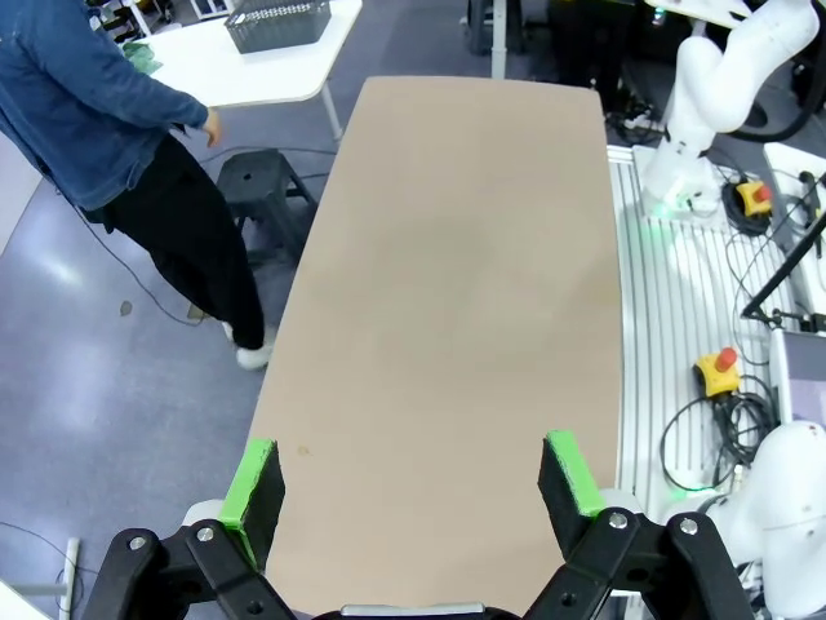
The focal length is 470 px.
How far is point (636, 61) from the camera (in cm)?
232.7
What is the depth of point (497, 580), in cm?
60.9
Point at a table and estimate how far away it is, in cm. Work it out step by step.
Location: (465, 258)
Opposite edges: (277, 344), (621, 346)
Apparent size = √((621 − 277)² + (346 − 344)²) = 344 px
Physical size ≈ 60.2 cm
Depth = focal length × physical size ÷ apparent size = 470 × 60.2 ÷ 344 = 82.2 cm
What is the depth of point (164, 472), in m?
1.63
